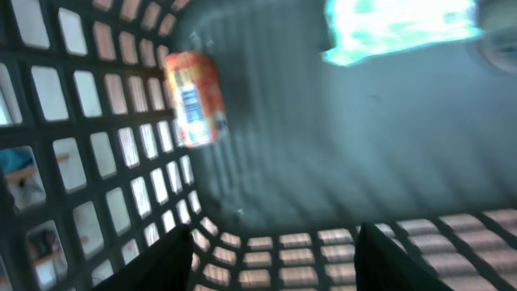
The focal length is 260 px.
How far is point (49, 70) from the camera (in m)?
0.127
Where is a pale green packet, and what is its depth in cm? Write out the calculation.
Location: (376, 27)
Endpoints: (329, 32), (480, 32)
Size in the image = 480 - 329 = 151 px
True size ≈ 12.0 cm
Depth = focal length × true size / size in the image = 260 × 12.0 / 151 = 20.7 cm
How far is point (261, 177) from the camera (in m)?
0.263
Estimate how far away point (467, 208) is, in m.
0.238
